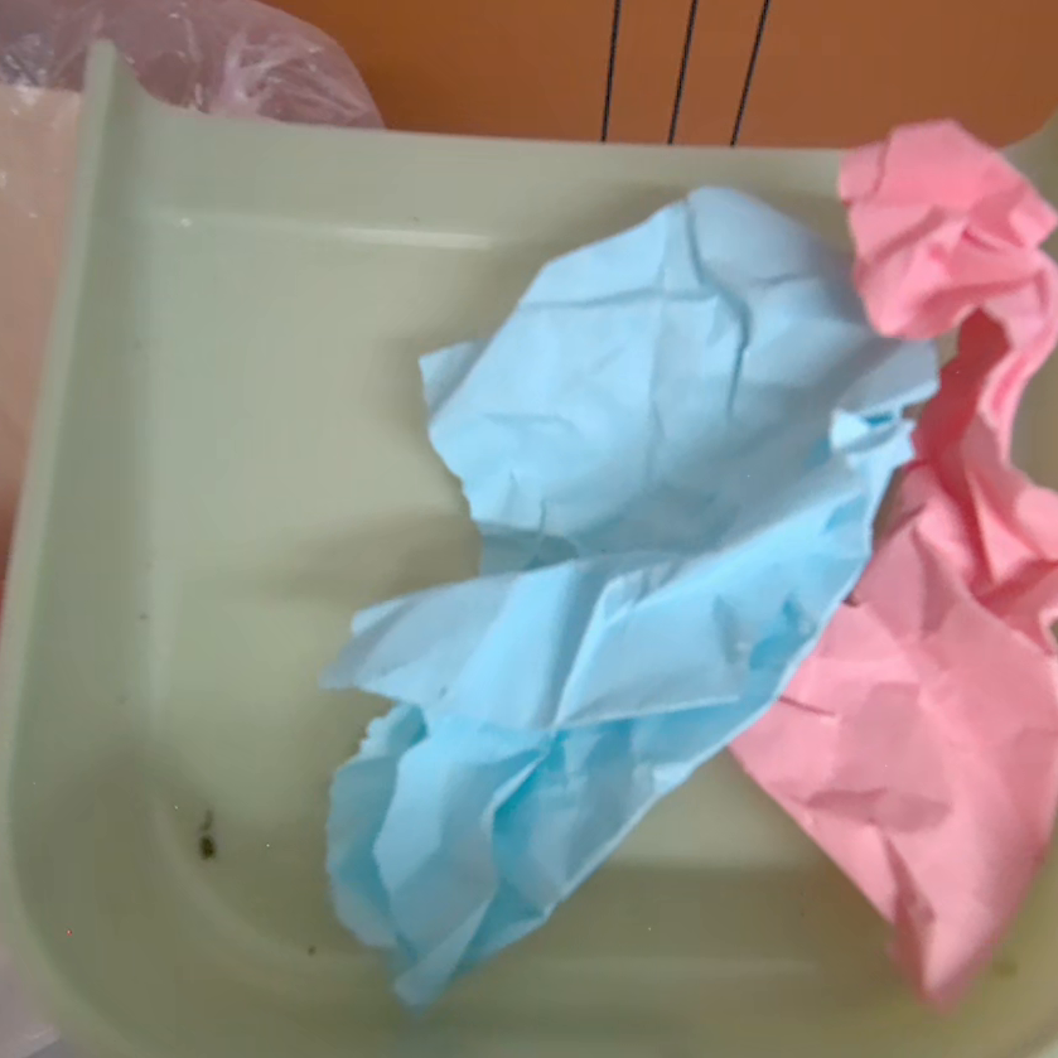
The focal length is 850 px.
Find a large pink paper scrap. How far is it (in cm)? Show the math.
Position in the image: (909, 748)
Endpoints: (881, 912), (1020, 172)
Span in the image = sqrt((1020 - 881)**2 + (912 - 172)**2) = 753 px
True span ~ 9.0 cm
Distance = focal length * true span / span in the image = 850 * 9.0 / 753 = 10.2 cm
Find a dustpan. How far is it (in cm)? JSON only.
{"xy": [236, 496], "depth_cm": 11.7}
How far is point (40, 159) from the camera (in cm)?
24.3
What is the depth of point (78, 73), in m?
0.23
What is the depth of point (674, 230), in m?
0.12
